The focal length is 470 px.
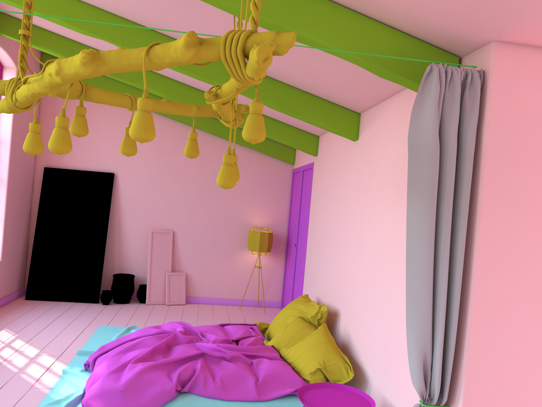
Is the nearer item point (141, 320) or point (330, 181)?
point (330, 181)

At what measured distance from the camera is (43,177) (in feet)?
26.2

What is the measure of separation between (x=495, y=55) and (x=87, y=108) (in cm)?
709

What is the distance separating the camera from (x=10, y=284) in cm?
745

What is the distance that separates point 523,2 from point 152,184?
6916mm

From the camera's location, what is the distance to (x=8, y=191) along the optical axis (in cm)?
704

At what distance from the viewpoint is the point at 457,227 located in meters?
2.76

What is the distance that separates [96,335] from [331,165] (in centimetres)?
376

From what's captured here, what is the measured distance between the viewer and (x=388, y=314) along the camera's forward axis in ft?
12.7

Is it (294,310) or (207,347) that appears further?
(294,310)

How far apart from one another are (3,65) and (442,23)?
6591mm

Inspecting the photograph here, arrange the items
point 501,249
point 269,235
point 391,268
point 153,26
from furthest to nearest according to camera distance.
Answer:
point 269,235 → point 153,26 → point 391,268 → point 501,249

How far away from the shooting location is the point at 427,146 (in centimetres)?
276

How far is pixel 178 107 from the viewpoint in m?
2.95

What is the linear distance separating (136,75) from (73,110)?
2.30 meters

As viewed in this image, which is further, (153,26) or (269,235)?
(269,235)

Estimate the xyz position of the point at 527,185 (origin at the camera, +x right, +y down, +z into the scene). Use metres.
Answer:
(1.51, -0.14, 2.75)

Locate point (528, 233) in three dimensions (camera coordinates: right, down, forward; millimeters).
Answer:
(1514, 147, 2760)

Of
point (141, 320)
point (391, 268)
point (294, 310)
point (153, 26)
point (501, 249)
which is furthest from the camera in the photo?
point (141, 320)

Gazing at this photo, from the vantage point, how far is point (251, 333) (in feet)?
18.0

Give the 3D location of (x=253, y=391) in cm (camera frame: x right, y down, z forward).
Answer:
(-15, 158, 406)

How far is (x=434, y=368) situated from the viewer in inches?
110

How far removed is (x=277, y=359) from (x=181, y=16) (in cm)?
333
